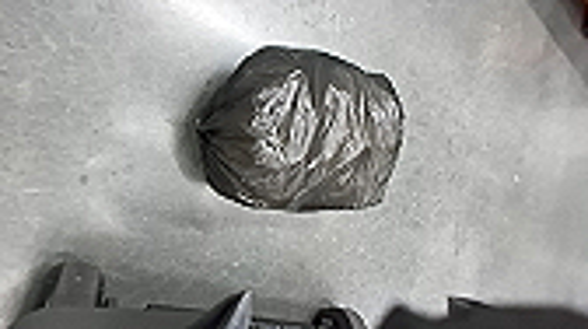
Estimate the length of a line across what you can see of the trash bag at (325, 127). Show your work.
True span ≈ 32.7 cm
Edges: (197, 127), (400, 127)
Span in pixels = 400 - 197 = 203 px
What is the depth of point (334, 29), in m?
0.741
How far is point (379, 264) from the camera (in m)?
0.922
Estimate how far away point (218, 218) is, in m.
0.643
